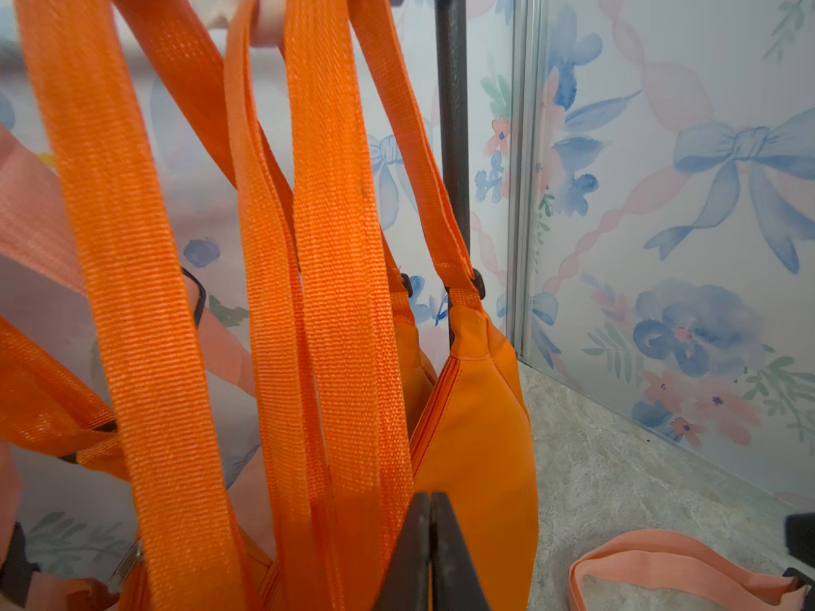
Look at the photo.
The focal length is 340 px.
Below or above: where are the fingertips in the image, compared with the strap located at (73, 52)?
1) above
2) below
2)

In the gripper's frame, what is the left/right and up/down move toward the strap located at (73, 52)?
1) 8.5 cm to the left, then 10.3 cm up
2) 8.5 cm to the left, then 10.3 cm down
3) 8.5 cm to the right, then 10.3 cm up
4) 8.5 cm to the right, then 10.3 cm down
1)

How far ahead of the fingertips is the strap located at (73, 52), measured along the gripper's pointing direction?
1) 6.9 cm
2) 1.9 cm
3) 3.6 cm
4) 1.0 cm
3)

